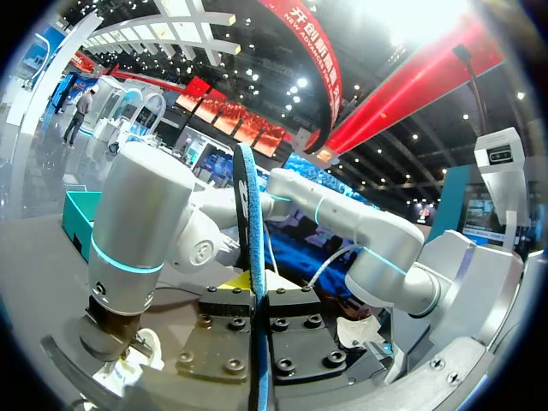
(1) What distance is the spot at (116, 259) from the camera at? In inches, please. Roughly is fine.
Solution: 5 inches
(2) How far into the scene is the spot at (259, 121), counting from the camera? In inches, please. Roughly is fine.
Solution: 253 inches
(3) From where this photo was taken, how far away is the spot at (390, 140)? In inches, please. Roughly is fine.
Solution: 189 inches
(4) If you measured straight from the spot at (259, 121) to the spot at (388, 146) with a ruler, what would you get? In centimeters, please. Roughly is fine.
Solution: 488 centimeters
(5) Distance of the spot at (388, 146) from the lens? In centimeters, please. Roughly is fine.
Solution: 508 centimeters
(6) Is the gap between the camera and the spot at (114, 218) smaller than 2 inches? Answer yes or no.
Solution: No
